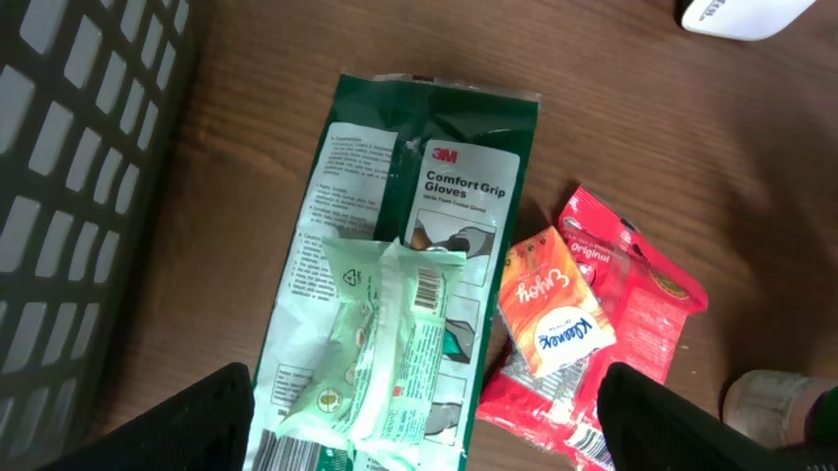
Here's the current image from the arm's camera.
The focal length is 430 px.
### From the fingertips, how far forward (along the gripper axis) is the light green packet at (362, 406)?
~8.5 centimetres

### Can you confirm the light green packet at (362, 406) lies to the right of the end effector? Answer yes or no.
No

